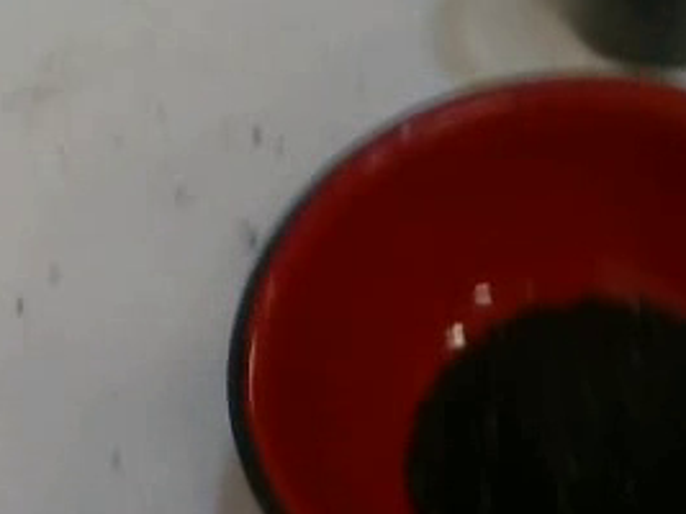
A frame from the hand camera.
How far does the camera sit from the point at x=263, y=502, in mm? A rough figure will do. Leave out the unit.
352
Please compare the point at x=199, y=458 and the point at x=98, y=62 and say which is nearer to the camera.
point at x=199, y=458
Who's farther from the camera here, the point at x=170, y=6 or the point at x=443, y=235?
point at x=170, y=6
